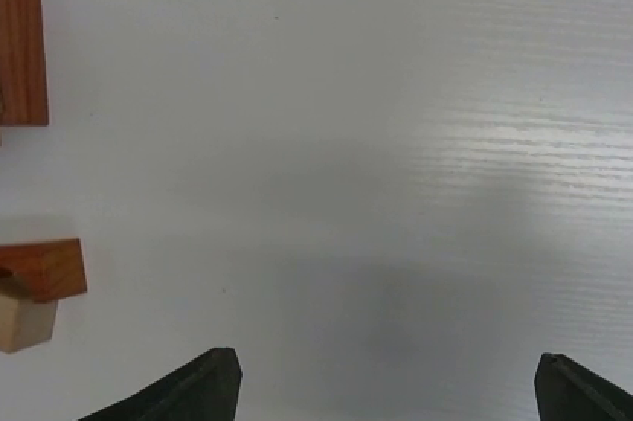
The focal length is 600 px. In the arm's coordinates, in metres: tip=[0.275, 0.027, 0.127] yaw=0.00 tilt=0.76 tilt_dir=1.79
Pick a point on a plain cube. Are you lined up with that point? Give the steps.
Plain cube: at (5, 319)
Spot straight below the gripper: (444, 290)
Error right in the image ≈ -0.220 m
Error up in the image ≈ -0.016 m
Image right, in the arm's axes = (cos(yaw), sin(yaw)) = (cos(0.00), sin(0.00)) = (1.000, 0.000)
Image up, in the arm's axes = (-sin(yaw), cos(yaw)) = (0.000, 1.000)
Move = error right × image right + error up × image up = -0.220 × (1.000, 0.000) + (-0.016) × (0.000, 1.000) = (-0.220, -0.016) m
Goal = tip + move = (0.275, 0.027) + (-0.220, -0.016) = (0.055, 0.011) m
Length of the move = √((-0.220)² + (-0.016)²) = 0.221 m
Lined up (within 0.02 m)? 0.221 ≥ 0.02, so no
